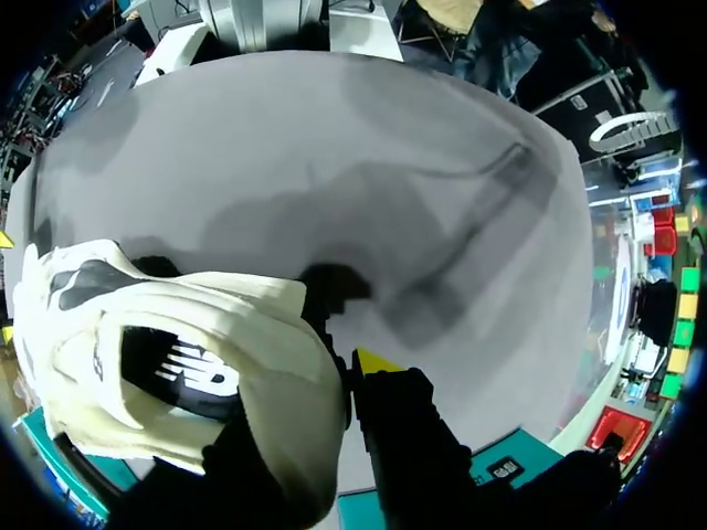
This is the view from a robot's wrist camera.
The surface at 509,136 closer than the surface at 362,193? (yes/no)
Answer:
No.
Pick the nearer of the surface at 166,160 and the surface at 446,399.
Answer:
surface at 166,160
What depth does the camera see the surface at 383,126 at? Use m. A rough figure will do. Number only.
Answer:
0.22
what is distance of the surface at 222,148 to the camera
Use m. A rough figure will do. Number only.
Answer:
0.19
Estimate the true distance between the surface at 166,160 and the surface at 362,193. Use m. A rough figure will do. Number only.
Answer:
0.22
